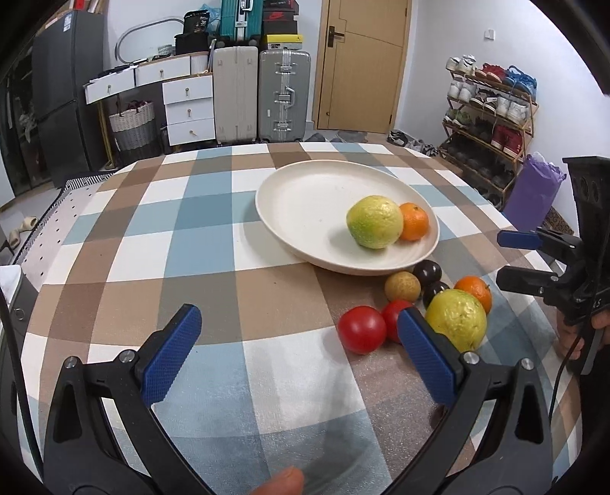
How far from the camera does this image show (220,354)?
0.446ft

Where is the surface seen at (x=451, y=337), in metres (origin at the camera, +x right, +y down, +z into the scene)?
(0.094, 0.061, 0.113)

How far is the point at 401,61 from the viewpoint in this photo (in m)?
1.985

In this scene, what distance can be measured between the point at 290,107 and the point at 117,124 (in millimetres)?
1364

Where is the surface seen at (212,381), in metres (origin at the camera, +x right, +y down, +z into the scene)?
(-0.055, 0.090, 0.121)

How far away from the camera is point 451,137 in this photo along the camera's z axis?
1.538 metres

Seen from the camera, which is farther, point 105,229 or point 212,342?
point 105,229

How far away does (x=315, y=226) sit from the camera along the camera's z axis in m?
0.239

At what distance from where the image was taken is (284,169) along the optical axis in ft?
0.931

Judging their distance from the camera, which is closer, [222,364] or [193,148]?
[222,364]

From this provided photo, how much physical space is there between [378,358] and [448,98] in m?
2.054

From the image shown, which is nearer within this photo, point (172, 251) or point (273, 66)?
point (172, 251)

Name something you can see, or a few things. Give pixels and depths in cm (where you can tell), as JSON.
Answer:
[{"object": "small tan fruit", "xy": [402, 286], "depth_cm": 16.0}, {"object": "shoe rack", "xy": [492, 126]}, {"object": "purple bag", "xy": [534, 190]}, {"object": "yellow-green guava", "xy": [374, 221], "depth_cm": 18.8}, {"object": "orange", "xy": [414, 221], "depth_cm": 21.1}, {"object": "checked table", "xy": [190, 228], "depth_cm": 22.8}]

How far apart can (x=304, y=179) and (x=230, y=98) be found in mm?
1550

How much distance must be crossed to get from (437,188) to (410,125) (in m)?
2.581

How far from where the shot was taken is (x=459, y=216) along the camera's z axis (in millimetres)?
291

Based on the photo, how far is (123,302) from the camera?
0.152 meters

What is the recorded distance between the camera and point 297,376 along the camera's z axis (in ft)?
0.426
